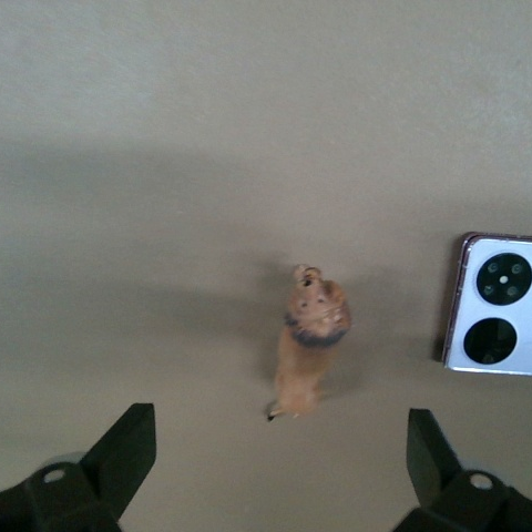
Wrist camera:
(1) Give me the fingertip distance to the lavender phone at <521, 305>. Report lengths in centimeters. Digits only.
Solution: 16.0
(2) how much sideways and how much vertical for the gripper to target the small brown lion statue at <311, 344>
Report lengths in centimeters.
Solution: 1.1 to the right / 2.5 up
(3) how far do the fingers have to go forward to get to the small brown lion statue at <311, 344>
Report lengths in centimeters. Digits only.
Solution: 3.7
